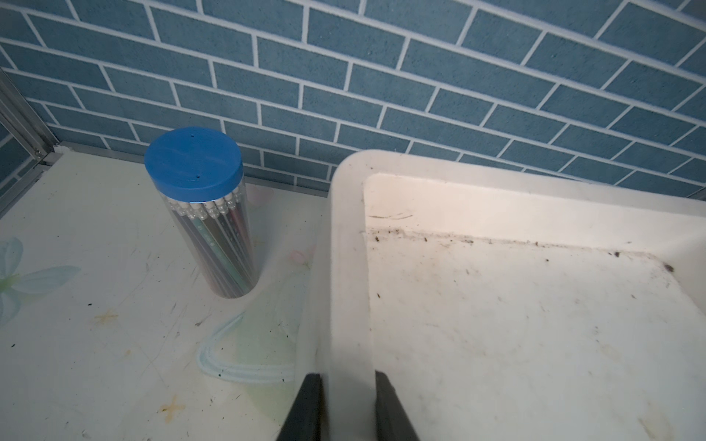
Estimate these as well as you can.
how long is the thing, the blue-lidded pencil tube Around 194mm, longest side.
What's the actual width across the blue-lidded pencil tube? It's about 67mm across.
